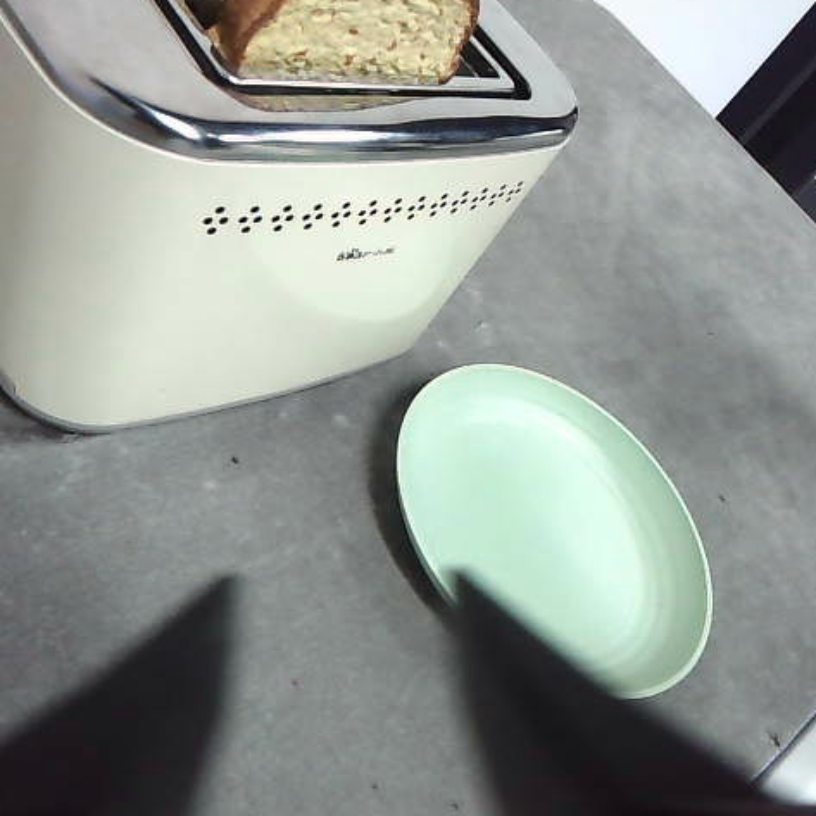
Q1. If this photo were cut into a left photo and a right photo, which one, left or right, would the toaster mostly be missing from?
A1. right

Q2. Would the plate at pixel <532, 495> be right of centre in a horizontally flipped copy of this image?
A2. no

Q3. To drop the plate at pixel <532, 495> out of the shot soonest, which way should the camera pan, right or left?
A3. left

